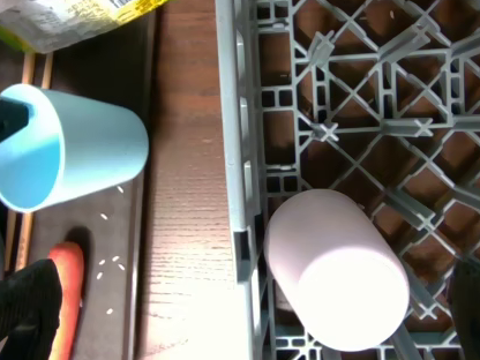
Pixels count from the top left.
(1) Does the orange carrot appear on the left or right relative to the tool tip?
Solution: left
